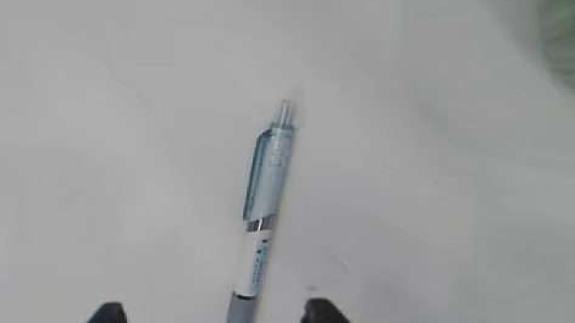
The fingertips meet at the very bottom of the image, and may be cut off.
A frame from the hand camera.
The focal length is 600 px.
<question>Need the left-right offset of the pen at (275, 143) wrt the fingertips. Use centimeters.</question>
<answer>right by 3.4 centimeters</answer>
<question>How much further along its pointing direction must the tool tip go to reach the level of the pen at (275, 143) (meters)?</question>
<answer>0.165 meters</answer>
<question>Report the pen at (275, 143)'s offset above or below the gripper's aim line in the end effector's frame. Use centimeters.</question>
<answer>down by 2.2 centimeters</answer>
